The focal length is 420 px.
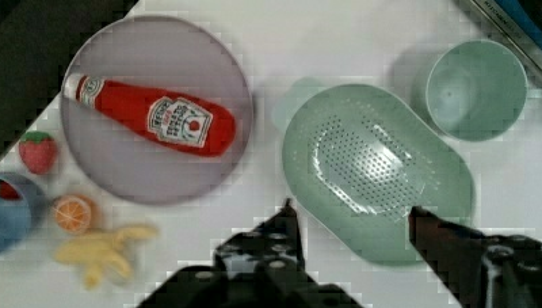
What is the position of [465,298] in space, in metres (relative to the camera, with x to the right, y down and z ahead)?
(0.064, 0.048, 0.138)

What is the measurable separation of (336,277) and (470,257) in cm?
46.9

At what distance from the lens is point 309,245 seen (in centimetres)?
58.0

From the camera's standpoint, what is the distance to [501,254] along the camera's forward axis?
0.120 meters

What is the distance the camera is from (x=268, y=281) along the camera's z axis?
10.2 centimetres

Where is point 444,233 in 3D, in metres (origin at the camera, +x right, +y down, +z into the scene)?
(0.063, 0.029, 0.152)

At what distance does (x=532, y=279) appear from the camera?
0.342ft

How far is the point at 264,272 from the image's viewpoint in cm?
10.6

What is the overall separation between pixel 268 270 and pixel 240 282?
1.1 centimetres

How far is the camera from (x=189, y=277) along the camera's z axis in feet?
0.341

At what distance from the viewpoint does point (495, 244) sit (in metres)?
0.126

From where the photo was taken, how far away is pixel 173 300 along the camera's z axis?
0.310 feet

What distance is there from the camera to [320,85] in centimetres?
57.3

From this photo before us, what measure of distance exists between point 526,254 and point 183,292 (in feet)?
0.310

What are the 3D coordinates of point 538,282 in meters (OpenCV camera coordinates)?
(0.065, 0.031, 0.102)
